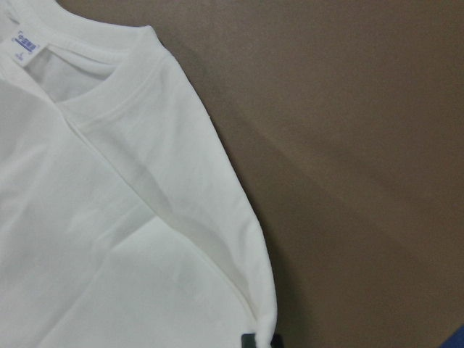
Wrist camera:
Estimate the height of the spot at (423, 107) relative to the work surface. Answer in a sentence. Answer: Its height is 0.0 centimeters.
